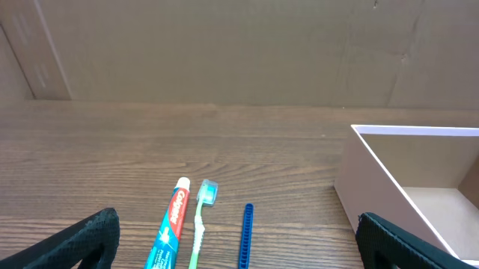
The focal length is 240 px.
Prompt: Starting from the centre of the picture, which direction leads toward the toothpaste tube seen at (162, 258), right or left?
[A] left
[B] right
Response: A

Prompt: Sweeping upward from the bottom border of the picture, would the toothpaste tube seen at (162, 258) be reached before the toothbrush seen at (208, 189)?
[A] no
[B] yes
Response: B

